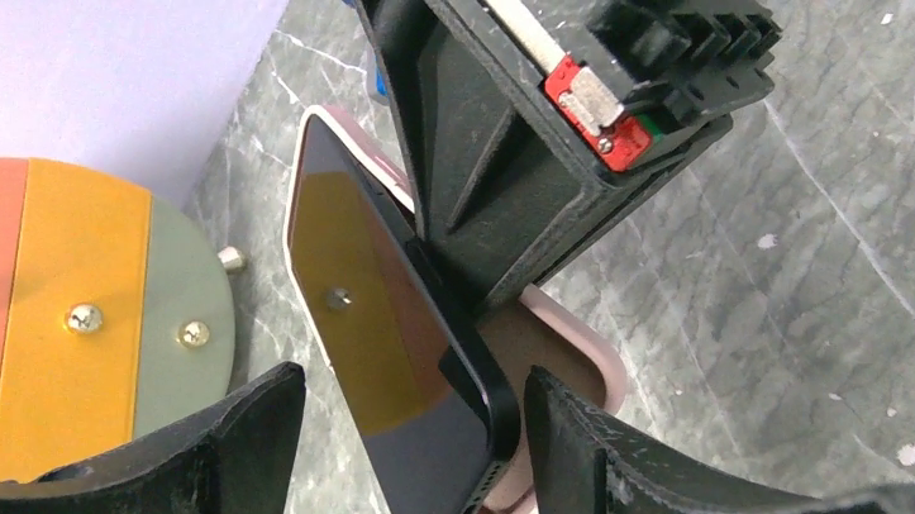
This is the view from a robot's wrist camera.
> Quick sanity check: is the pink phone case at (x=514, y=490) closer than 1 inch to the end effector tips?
no
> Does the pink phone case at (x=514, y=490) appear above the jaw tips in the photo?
no
